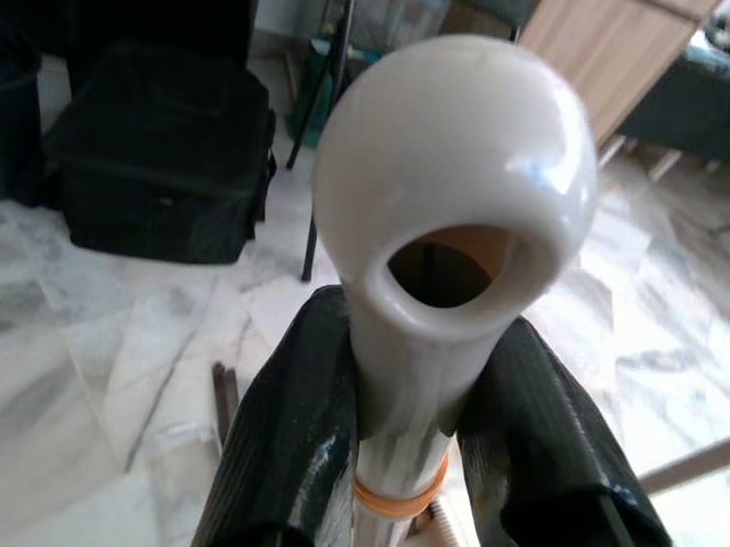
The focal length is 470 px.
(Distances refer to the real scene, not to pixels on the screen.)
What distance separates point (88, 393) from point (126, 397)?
0.192 feet

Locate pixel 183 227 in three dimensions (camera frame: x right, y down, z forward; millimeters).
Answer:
(-363, -90, 905)

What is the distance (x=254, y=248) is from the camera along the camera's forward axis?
1.093 metres

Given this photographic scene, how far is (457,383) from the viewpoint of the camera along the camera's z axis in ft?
0.218

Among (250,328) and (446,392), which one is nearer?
(446,392)

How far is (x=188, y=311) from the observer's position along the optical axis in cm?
92.9

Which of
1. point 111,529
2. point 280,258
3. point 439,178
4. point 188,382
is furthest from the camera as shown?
point 280,258

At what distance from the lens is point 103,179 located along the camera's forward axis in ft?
2.657

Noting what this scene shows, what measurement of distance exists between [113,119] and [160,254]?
0.887ft

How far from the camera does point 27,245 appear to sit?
2.933ft

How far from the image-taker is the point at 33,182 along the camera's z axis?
36.15 inches

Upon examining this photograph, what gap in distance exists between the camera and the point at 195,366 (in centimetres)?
86.6

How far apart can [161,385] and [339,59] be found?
0.701 m

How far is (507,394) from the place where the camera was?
0.065 meters

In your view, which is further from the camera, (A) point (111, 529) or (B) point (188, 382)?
(B) point (188, 382)

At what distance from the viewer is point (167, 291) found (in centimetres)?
93.9

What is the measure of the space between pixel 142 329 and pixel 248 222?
0.986ft

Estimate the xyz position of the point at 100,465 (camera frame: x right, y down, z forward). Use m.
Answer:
(-0.420, 0.300, 0.725)

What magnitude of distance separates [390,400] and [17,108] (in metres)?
1.041

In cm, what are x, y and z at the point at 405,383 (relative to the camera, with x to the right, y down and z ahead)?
(0.5, 1.5, 6.6)

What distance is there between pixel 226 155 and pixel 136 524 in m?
0.644

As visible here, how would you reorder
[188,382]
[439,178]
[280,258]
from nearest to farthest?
1. [439,178]
2. [188,382]
3. [280,258]

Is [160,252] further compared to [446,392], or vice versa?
[160,252]
